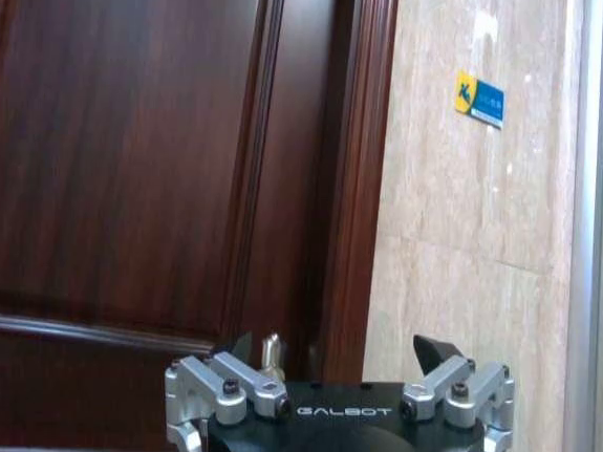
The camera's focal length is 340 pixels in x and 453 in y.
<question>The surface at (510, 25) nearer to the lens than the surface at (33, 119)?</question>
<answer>no</answer>
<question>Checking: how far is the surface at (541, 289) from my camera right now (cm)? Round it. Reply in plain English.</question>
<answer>Estimated at 69 cm.</answer>
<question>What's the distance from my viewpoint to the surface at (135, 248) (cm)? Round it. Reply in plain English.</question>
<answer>57 cm or so.</answer>
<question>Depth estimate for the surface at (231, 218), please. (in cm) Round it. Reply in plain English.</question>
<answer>The surface at (231, 218) sits about 62 cm away.</answer>
